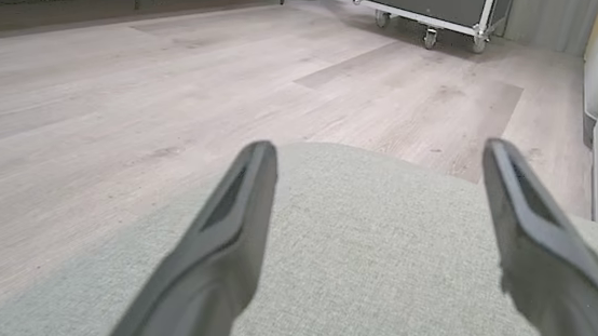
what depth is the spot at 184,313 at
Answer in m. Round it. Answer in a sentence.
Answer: The spot at 184,313 sits about 0.07 metres away.
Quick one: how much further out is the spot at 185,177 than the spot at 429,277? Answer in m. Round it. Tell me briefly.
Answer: 0.81 metres behind.
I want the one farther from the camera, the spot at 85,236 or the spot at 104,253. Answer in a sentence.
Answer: The farther one is the spot at 85,236.
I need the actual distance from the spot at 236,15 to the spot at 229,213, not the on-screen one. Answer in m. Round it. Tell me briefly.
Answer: Somewhere around 2.58 metres.
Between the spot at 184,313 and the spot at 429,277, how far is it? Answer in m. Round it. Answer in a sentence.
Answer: That's roughly 0.28 metres.
